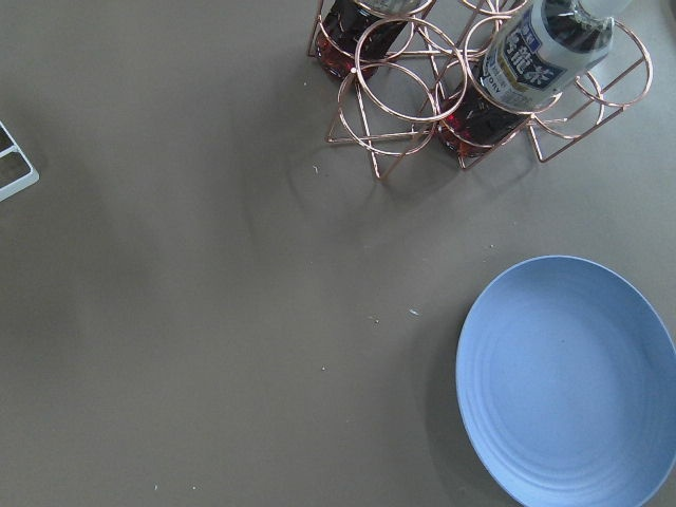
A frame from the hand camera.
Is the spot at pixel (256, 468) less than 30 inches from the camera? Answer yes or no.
yes

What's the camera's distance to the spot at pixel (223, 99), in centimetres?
44.3

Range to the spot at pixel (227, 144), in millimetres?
434

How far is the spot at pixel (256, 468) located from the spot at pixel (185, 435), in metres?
0.060

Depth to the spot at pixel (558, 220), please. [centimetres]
49.4

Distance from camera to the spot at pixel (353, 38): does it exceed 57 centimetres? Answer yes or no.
no

